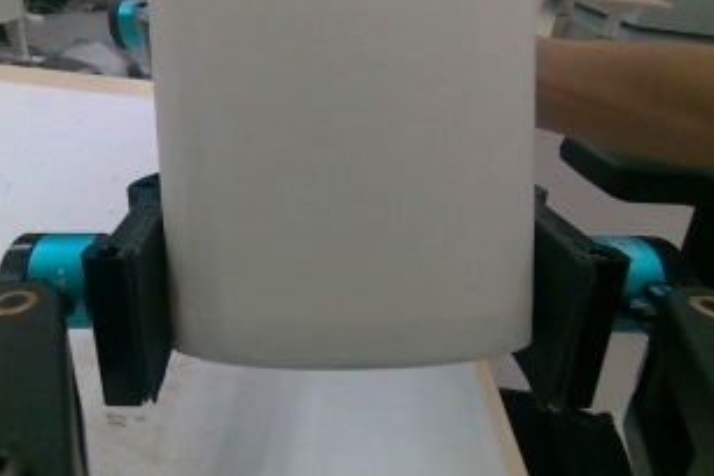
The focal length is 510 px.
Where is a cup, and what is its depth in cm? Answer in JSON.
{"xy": [344, 145], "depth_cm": 6.9}
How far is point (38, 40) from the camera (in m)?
2.885
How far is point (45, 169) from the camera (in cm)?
38.7
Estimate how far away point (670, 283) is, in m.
0.077
